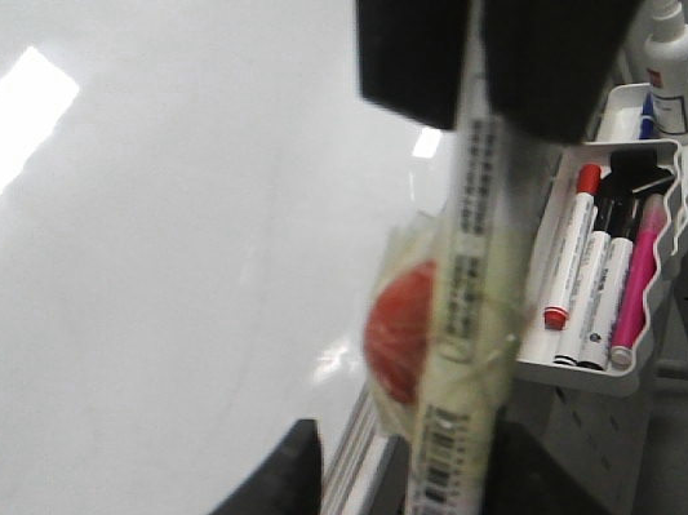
What is the Euclidean distance from the gripper fingertips to the marker near (573, 231)?
Answer: About 368 millimeters
